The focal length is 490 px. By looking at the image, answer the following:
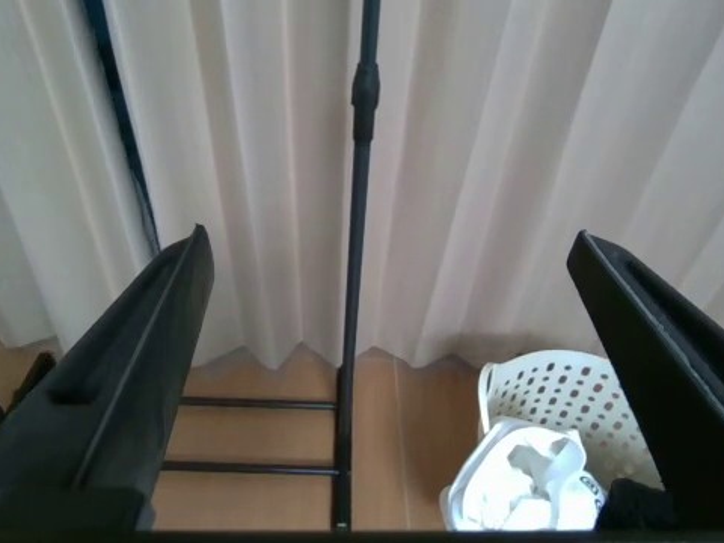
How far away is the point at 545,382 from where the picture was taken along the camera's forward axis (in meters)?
0.989

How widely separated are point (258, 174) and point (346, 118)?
0.630 feet

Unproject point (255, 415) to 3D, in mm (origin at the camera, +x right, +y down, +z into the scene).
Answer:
(-250, 341, 1158)

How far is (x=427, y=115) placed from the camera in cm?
87.0

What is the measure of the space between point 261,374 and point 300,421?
6.58 inches

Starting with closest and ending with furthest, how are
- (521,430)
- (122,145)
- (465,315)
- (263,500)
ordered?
(521,430), (122,145), (263,500), (465,315)

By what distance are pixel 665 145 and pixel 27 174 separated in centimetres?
114.6

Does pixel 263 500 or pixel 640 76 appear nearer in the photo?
pixel 640 76

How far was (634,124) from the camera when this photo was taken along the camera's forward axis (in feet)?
2.774

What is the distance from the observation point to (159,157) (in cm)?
84.7

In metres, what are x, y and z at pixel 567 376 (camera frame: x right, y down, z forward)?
(0.414, 0.211, 0.987)

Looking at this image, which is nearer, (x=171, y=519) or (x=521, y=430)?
(x=521, y=430)

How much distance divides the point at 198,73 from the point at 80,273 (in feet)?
1.755

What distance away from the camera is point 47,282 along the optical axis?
102.4 centimetres

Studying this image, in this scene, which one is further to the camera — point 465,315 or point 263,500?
point 465,315

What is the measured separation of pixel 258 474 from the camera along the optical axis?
1057mm

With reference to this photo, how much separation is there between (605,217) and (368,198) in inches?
18.77

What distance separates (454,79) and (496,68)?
0.071 m

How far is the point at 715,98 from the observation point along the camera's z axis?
0.813m

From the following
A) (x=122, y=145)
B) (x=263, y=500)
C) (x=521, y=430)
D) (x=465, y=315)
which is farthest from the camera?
(x=465, y=315)

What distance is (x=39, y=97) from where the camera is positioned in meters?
0.821

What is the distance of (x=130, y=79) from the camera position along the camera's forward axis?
0.748 metres

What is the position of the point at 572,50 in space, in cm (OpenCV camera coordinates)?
(33.0, -34.6, 76.7)
